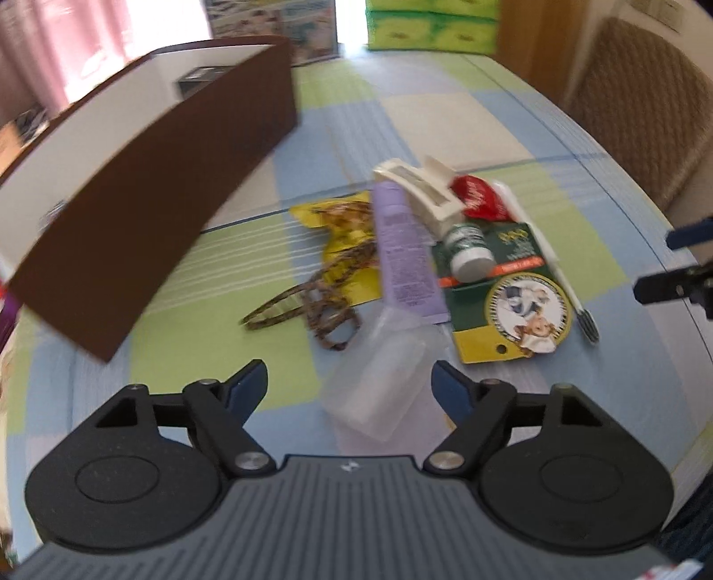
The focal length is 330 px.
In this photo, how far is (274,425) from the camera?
19.1 centimetres

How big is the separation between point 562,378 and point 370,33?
613 mm

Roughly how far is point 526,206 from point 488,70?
1.201 ft

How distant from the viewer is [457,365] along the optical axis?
0.681 feet

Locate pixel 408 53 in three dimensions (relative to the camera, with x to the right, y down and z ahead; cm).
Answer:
(10.9, -43.2, 51.0)

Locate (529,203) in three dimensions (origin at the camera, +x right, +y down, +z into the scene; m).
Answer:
(0.178, -0.080, 0.290)

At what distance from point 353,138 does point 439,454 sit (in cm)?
34.9

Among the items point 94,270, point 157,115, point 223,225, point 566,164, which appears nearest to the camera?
point 94,270

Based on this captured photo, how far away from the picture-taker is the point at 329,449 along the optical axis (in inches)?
7.16

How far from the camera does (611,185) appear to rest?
0.310 m

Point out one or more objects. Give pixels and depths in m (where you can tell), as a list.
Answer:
- white toothbrush [556, 272]: 0.234 m
- small green-and-white bottle [468, 249]: 0.221 m
- long brown box [147, 196]: 0.207 m
- brown patterned hair clip [321, 307]: 0.227 m
- woven chair [642, 116]
- purple tube [403, 249]: 0.230 m

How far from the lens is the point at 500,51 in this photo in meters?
0.638

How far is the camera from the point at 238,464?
5.9 cm

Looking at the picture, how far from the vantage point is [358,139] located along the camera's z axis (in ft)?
1.141

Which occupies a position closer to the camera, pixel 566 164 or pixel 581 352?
pixel 581 352

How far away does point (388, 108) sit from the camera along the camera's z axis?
38.6 centimetres

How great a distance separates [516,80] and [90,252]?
0.642 m

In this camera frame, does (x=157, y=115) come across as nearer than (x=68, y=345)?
No
